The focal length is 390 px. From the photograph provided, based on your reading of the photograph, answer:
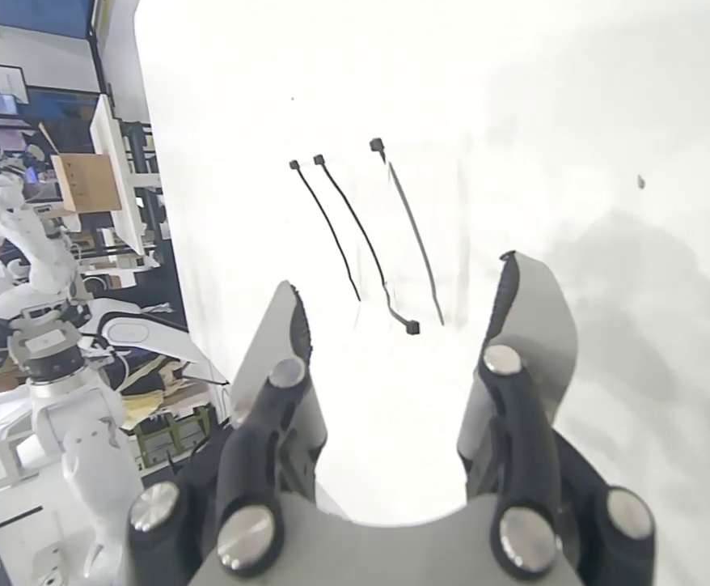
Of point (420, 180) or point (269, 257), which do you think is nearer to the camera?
point (420, 180)

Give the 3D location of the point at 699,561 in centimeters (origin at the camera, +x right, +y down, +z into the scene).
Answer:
(12.1, 9.4, 11.3)

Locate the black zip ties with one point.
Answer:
(361,236)

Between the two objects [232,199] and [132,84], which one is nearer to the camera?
[232,199]

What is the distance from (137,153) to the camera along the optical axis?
228.0cm

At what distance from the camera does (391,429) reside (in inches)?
10.03

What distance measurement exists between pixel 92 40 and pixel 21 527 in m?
5.208

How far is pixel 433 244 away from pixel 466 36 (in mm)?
94

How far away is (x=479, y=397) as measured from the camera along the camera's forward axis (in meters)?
0.079

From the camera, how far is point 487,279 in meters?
0.166

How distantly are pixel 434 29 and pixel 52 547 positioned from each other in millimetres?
6288

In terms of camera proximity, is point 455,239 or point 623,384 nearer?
point 623,384

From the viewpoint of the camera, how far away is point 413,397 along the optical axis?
22.8cm

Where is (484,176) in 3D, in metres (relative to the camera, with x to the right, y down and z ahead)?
(0.060, -0.052, 0.156)

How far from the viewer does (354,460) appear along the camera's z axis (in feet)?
1.005

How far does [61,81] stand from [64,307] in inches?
179.08

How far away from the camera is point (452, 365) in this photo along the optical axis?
7.69 inches

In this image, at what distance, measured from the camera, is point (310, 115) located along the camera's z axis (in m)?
0.260
